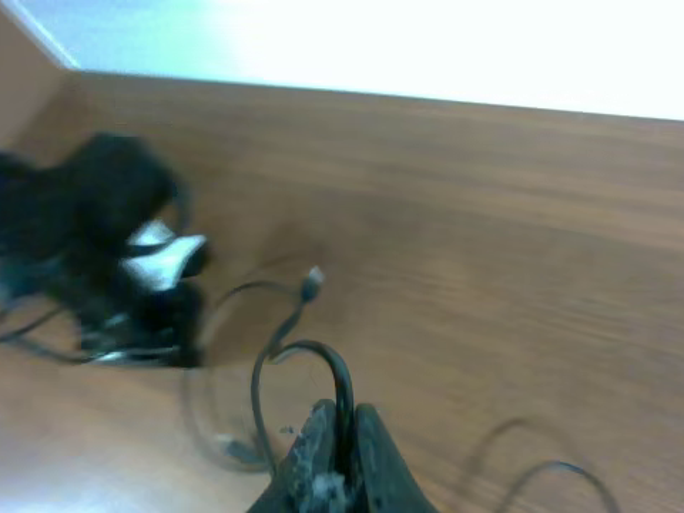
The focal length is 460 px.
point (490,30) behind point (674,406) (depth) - 11.3 cm
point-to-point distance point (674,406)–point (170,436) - 42.5 cm
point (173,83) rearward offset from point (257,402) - 28.7 cm
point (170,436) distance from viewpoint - 43.7 cm
